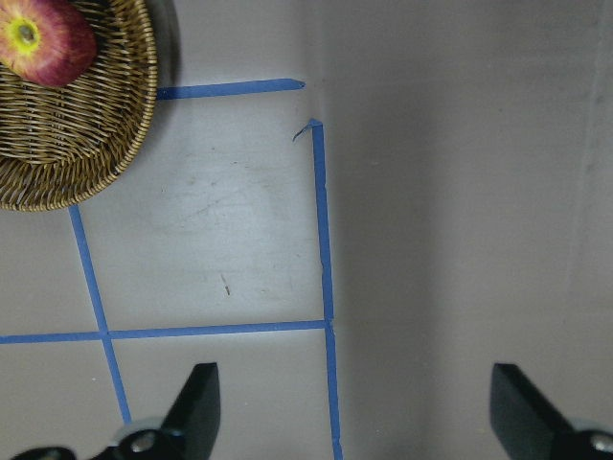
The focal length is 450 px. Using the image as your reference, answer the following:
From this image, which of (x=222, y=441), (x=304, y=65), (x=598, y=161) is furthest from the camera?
(x=222, y=441)

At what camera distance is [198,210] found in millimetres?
424

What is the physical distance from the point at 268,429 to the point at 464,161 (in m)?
0.37

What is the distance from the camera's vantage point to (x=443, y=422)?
51.0 centimetres

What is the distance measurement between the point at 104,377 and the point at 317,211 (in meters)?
0.30

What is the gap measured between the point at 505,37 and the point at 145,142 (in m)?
0.32

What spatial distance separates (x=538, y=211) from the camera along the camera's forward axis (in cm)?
42.0

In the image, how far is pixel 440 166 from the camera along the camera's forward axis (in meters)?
0.41

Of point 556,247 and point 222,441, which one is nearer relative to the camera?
point 556,247

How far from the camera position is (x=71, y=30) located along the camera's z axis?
1.034ft

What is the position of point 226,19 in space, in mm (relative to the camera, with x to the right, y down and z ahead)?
(-72, -172, 366)

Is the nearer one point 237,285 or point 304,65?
point 304,65

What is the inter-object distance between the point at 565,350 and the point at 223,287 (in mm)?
366

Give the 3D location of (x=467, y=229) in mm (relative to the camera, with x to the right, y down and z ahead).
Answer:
(146, 0, 427)

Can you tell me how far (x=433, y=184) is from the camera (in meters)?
0.41

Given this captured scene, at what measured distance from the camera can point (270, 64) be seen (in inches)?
14.88

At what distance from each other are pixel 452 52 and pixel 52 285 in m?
0.44

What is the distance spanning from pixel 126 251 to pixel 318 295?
0.19m

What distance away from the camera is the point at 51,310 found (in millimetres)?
465

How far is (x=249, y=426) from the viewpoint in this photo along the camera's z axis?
0.52 metres

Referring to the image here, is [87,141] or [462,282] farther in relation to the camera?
[462,282]

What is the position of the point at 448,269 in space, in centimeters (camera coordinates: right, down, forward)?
(13.3, 4.0, 44.2)

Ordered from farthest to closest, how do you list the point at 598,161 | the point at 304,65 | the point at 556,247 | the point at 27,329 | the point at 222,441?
the point at 222,441 → the point at 27,329 → the point at 556,247 → the point at 598,161 → the point at 304,65
